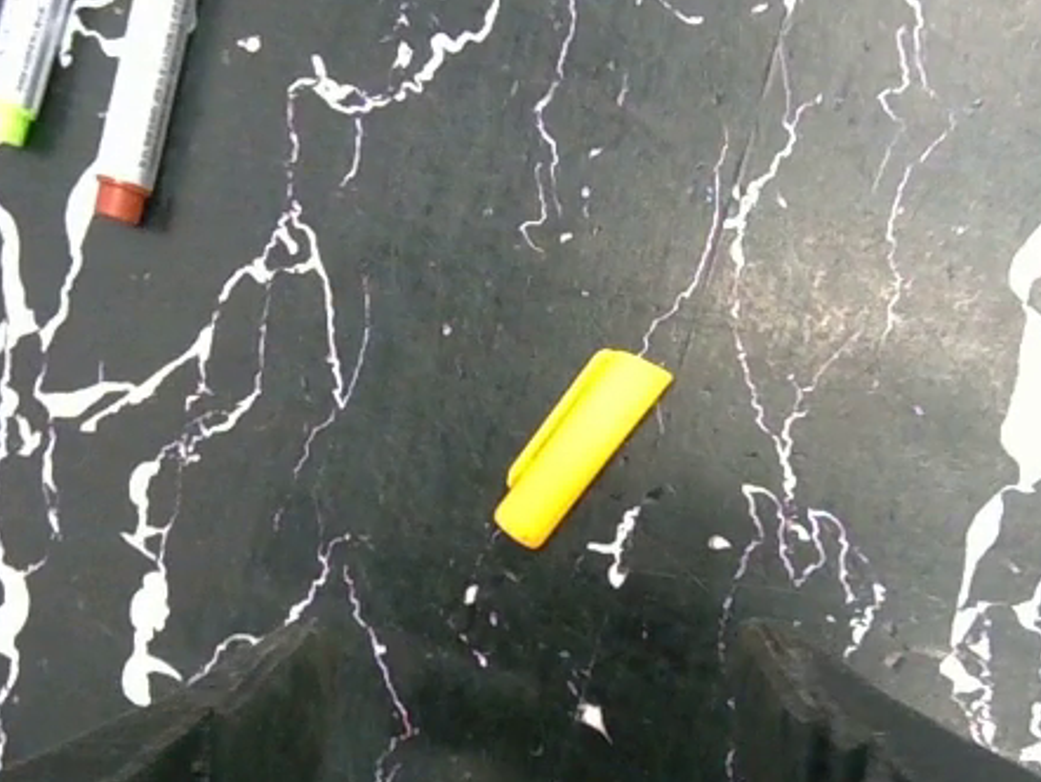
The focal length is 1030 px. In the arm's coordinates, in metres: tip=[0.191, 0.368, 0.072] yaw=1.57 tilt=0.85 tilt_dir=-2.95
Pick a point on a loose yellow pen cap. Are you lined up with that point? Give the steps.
Loose yellow pen cap: pixel (582, 446)
Going straight down, the gripper lands at: (595, 598)
Error right in the picture ≈ -0.001 m
Error up in the picture ≈ 0.030 m
Picture right, in the arm's axes = (cos(yaw), sin(yaw)) = (cos(1.57), sin(1.57)) = (0.001, 1.000)
Picture up, in the arm's axes = (-sin(yaw), cos(yaw)) = (-1.000, 0.001)
Move = error right × picture right + error up × picture up = -0.001 × (0.001, 1.000) + 0.030 × (-1.000, 0.001) = (-0.030, -0.001) m
New position = tip + move = (0.191, 0.368) + (-0.030, -0.001) = (0.161, 0.367) m
Length of the move = √((-0.030)² + (-0.001)²) = 0.030 m
Lined up (within 0.02 m)? 0.030 ≥ 0.02, so no
